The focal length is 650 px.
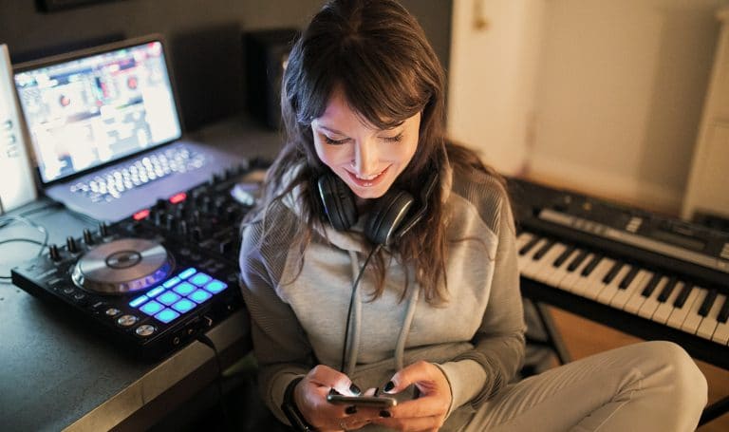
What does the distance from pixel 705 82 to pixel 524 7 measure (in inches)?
30.4

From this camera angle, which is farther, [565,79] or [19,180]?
[565,79]

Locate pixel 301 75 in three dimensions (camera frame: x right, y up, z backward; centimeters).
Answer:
(-9, 20, -91)

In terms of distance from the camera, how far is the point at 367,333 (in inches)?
42.7

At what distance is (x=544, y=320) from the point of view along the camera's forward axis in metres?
1.65

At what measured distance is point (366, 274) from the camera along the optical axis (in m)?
1.07

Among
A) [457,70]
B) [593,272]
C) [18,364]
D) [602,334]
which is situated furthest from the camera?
[457,70]

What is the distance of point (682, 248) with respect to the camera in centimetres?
138

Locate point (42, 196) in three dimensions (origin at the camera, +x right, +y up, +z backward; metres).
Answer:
(-0.68, 0.04, -1.38)

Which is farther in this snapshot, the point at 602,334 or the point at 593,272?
the point at 602,334

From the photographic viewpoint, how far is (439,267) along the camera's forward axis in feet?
3.47

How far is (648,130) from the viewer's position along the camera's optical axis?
2760mm

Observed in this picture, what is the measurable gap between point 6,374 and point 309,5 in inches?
52.1

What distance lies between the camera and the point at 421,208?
3.36 ft

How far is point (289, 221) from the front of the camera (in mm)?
1074

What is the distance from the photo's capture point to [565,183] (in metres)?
3.03

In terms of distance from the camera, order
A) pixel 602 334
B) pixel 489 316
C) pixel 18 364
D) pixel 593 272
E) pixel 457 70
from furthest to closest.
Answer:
pixel 457 70 → pixel 602 334 → pixel 593 272 → pixel 489 316 → pixel 18 364

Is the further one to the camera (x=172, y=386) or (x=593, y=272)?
(x=593, y=272)

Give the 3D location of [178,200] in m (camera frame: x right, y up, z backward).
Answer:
(-0.38, 0.03, -1.32)

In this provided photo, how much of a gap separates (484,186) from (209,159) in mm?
721

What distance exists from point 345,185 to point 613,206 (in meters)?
0.80

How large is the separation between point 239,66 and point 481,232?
0.99 metres

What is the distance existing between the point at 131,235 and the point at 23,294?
0.67 feet
